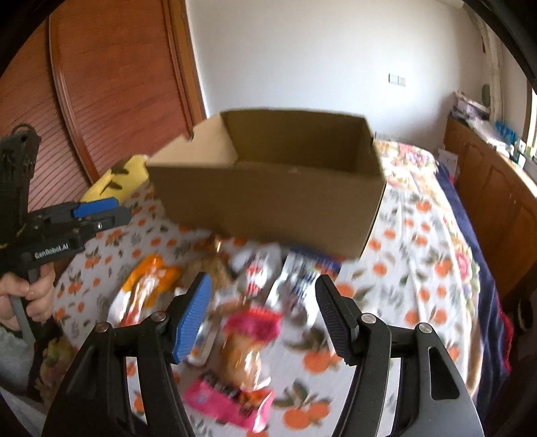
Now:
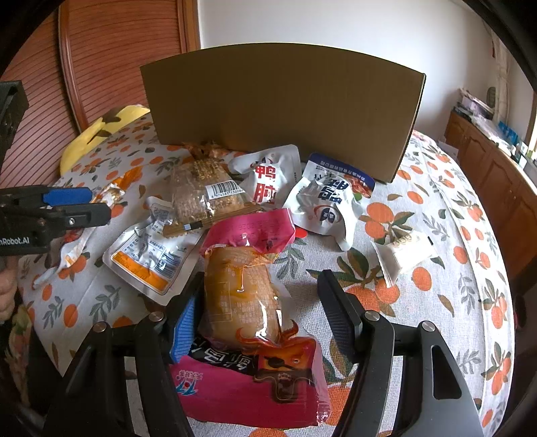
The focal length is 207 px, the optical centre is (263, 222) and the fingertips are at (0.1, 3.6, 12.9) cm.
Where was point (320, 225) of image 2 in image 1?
[291, 313]
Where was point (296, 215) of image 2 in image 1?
[276, 306]
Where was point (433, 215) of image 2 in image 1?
[394, 284]
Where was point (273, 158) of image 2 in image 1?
[261, 255]
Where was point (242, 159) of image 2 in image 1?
[238, 257]
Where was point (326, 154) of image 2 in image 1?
[303, 244]
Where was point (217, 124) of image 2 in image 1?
[219, 214]
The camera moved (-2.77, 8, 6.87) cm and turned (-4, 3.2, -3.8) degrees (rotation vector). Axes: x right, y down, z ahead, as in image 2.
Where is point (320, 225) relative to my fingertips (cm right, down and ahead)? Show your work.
Same point in image 1: (291, 313)
Lens distortion: too large to triangulate
Depth by eye: about 14.3 cm
Right of the camera: about 4.1 cm
Down from the camera: about 0.2 cm
From the fingertips = (right, down, depth) - fingertips = (4.1, 0.2, 14.3) - (0.1, 3.6, 12.9) = (4.0, -3.4, 1.4) cm
Is that point where the fingertips would close? no
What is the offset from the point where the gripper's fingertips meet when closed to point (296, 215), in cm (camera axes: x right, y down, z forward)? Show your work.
Same point in image 1: (276, 306)
Lens distortion: too large to triangulate
Depth by eye: about 14.7 cm
Right of the camera = (x - centre x) * depth / focal length = (296 - 263) * 14.7 / 207 = 2.3 cm
Down from the camera = (y - centre y) * depth / focal length = (215 - 222) * 14.7 / 207 = -0.5 cm
From the fingertips = (right, down, depth) - fingertips = (2.3, -0.5, 14.7) - (0.1, 3.6, 12.9) = (2.2, -4.1, 1.8) cm
Is that point where the fingertips would close? no
